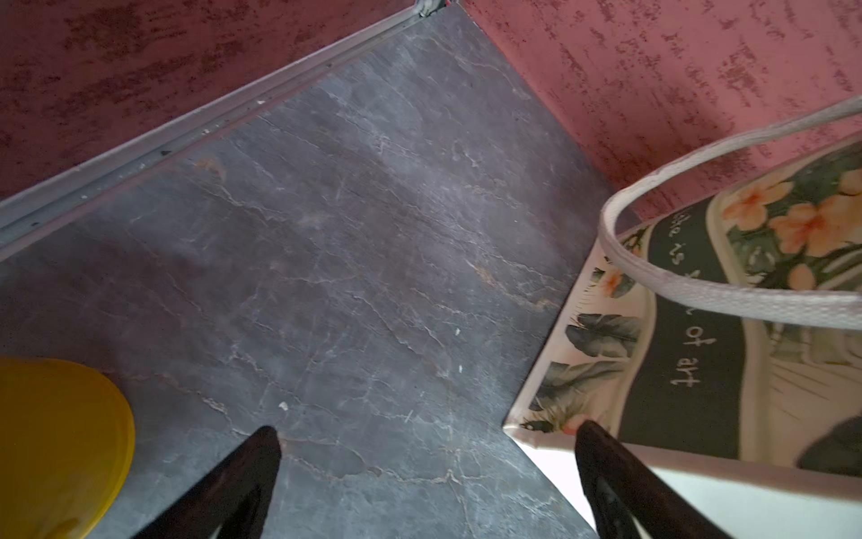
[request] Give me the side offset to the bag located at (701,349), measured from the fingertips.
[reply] Right by 18.8 centimetres.
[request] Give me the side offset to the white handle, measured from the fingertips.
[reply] Right by 14.7 centimetres.
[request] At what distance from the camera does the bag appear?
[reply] Around 20.7 centimetres.
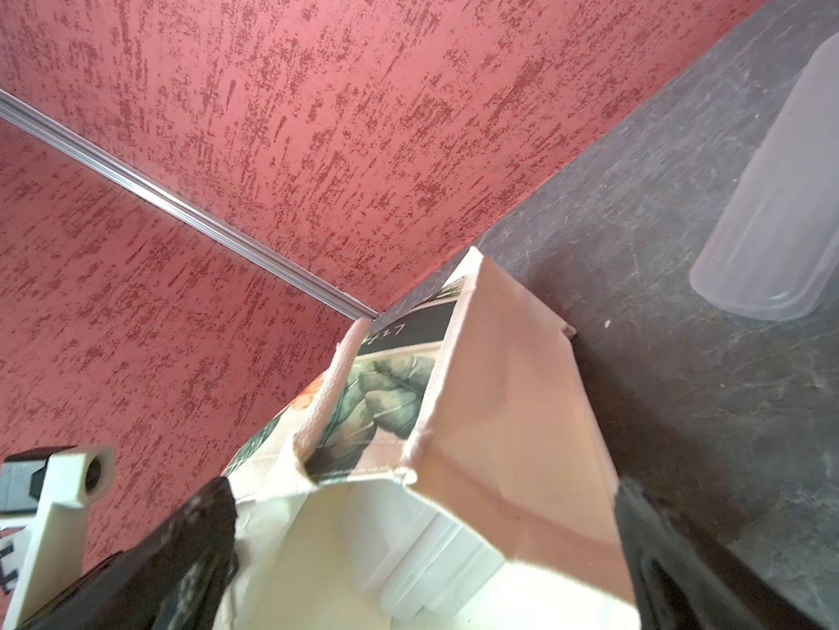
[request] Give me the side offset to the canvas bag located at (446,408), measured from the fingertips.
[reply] Right by 1.1 centimetres.
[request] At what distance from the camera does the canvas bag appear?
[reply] Around 17.9 centimetres.
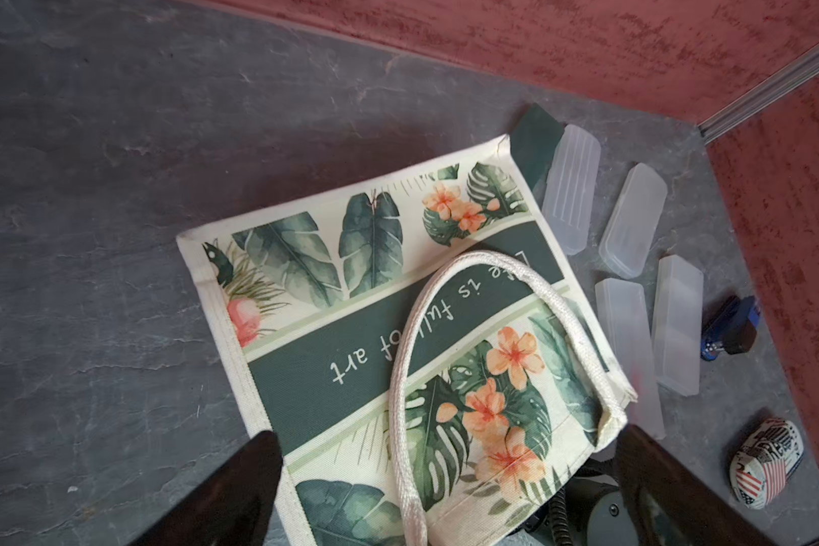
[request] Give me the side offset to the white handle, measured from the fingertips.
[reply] Left by 3.0 centimetres.
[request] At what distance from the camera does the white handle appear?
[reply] Around 22.4 centimetres.
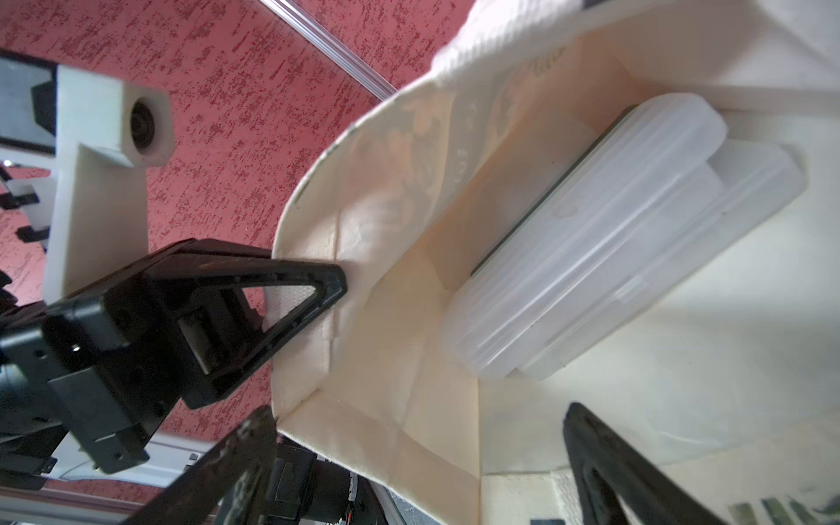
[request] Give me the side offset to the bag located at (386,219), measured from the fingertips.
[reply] Left by 1.6 centimetres.
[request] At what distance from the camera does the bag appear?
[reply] Around 15.1 centimetres.
